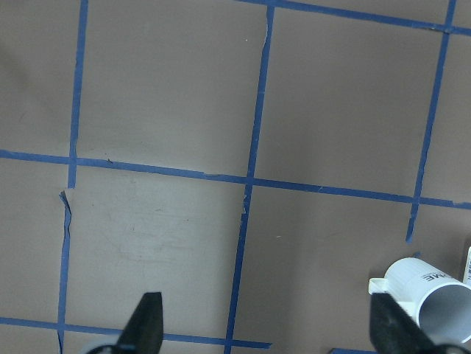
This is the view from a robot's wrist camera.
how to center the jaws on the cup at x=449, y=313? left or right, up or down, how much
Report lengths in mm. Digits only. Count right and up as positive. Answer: [264, -152]
